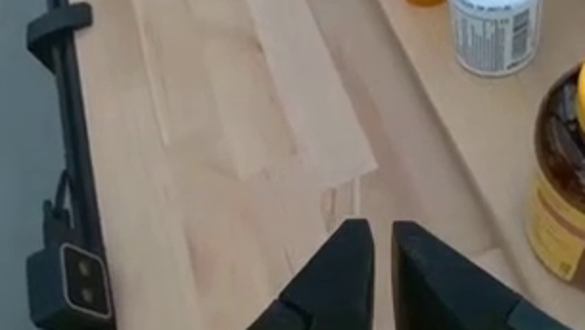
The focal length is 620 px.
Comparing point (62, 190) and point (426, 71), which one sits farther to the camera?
point (62, 190)

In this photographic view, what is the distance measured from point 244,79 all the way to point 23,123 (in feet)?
4.694

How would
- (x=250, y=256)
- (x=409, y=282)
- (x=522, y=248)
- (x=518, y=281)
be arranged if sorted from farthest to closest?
(x=250, y=256) → (x=518, y=281) → (x=522, y=248) → (x=409, y=282)

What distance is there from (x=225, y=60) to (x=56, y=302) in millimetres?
213

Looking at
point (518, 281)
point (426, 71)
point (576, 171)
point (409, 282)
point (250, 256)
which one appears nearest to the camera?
point (409, 282)

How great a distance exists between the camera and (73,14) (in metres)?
0.546

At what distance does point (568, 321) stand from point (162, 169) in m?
0.286

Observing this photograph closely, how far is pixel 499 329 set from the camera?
67 millimetres

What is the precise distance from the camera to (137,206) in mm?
448

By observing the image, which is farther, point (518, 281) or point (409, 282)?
point (518, 281)

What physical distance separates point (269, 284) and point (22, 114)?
5.060ft

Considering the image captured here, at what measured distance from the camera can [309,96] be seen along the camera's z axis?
446 mm

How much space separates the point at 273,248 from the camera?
40.3cm

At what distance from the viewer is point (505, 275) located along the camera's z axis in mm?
353

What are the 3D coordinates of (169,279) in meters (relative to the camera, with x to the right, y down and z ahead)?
(-0.079, 0.074, 0.415)

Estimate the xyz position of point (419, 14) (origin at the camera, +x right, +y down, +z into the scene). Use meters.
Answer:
(0.082, -0.097, 0.397)

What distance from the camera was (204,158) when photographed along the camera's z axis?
449mm

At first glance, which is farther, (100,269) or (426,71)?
(100,269)

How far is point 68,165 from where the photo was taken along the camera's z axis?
0.479 m

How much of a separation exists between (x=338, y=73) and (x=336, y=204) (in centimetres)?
10.1

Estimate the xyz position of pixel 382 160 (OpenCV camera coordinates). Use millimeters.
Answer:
(60, -3, 407)

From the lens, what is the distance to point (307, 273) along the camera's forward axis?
3.32 inches

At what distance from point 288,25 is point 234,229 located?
16.7cm
